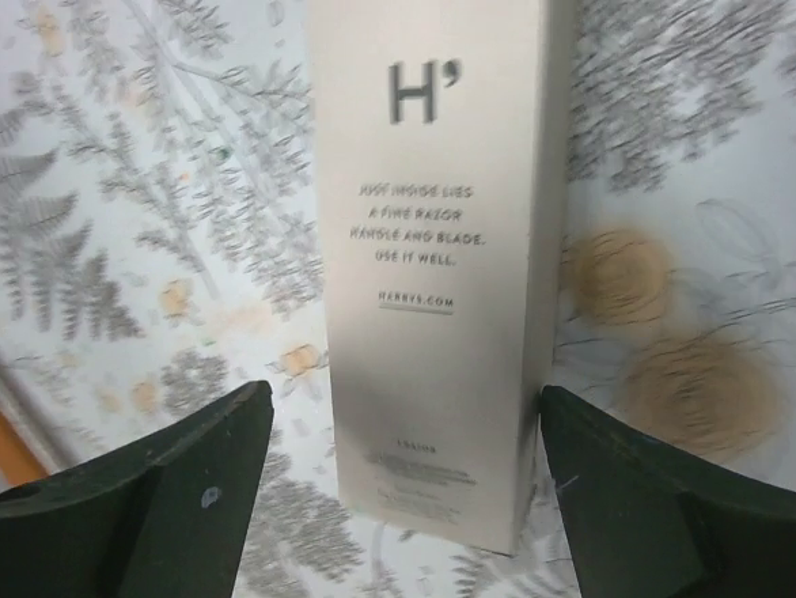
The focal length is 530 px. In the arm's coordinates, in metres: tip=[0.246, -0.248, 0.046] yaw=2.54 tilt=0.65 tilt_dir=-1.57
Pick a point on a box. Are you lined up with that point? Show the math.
Box: pixel (440, 95)
Spot straight below the gripper: (405, 395)
Error right in the picture ~ 0.012 m
Error up in the picture ~ 0.076 m
Picture right, in the arm's axes = (cos(yaw), sin(yaw)) = (cos(2.54), sin(2.54)) = (-0.824, 0.566)
Picture up, in the arm's axes = (-sin(yaw), cos(yaw)) = (-0.566, -0.824)
Move = error right * picture right + error up * picture up = 0.012 * (-0.824, 0.566) + 0.076 * (-0.566, -0.824) = (-0.053, -0.056) m
New position = tip + move = (0.246, -0.248) + (-0.053, -0.056) = (0.193, -0.304) m
Distance to move = sqrt((-0.053)**2 + (-0.056)**2) = 0.077 m
Lined up (within 0.02 m)? 0.077 >= 0.02, so no
